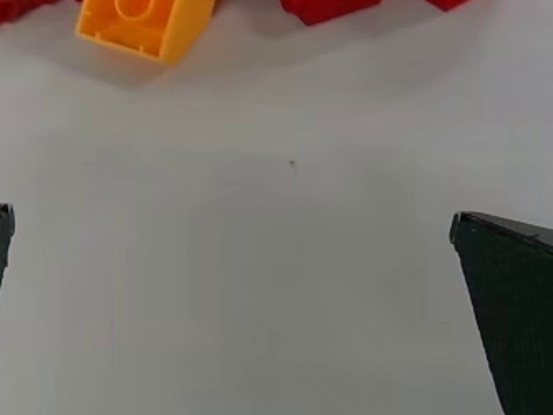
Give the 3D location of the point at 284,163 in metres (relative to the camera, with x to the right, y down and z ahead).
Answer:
(0.002, -0.012, 0.184)

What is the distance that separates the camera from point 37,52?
20.9 cm

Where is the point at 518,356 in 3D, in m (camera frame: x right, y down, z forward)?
(0.031, 0.019, 0.089)

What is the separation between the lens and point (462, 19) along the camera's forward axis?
0.743 feet

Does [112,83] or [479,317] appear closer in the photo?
[479,317]

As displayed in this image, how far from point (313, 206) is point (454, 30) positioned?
90 mm

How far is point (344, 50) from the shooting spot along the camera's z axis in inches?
8.49

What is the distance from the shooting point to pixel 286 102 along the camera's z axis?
20.0 centimetres

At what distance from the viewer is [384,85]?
20.6 centimetres

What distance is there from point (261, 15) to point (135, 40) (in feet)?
0.155

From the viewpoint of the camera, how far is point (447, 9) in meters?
0.225

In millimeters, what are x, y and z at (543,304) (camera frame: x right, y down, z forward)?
(32, 12, 84)

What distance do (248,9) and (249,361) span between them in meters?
0.132

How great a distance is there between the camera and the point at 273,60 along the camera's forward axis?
0.693ft

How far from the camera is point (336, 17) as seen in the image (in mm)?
218

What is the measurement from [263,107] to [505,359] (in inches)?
4.82

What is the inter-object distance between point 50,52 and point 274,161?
0.285ft

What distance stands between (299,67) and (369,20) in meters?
0.033

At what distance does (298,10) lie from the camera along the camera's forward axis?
0.215 meters
